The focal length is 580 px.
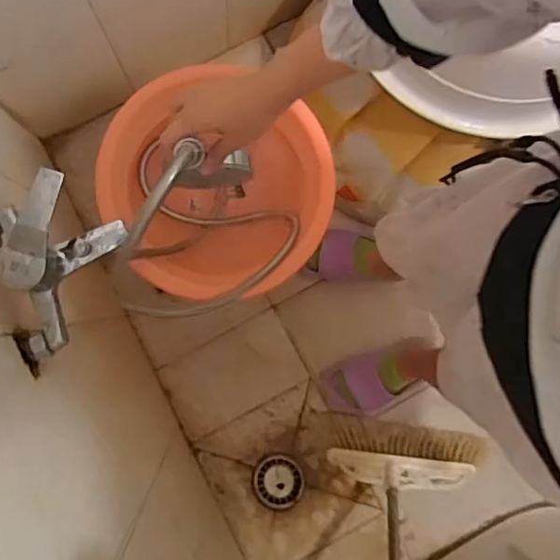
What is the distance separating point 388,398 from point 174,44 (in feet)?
2.722

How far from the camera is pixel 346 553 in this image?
1255 millimetres

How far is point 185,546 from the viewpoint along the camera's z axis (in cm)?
116.3

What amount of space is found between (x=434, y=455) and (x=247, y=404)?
37.3cm

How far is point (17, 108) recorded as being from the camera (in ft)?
3.216

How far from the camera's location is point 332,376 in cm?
125.7

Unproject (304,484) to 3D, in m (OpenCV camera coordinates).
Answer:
(0.034, 0.383, 1.255)

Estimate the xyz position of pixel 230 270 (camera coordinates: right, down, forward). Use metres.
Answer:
(-0.086, -0.024, 0.947)

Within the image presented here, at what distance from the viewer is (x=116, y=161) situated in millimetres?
886

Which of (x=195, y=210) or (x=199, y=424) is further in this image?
(x=199, y=424)

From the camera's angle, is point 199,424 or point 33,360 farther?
point 199,424

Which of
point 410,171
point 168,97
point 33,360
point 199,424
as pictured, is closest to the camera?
point 33,360

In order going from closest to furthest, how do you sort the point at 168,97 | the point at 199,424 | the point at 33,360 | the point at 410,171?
the point at 33,360 → the point at 168,97 → the point at 410,171 → the point at 199,424

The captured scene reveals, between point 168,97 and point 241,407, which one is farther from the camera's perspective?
point 241,407

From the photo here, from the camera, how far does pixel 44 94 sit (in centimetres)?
99.3

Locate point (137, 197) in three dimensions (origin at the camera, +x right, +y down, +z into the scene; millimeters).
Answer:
(-236, -138, 917)

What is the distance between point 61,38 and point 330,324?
781 mm

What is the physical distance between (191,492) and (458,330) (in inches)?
27.96

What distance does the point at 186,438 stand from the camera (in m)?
1.242

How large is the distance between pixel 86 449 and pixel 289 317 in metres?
0.626

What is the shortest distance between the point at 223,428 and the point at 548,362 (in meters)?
0.904

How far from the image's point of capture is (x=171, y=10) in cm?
103.8

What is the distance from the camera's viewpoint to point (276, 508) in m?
1.256
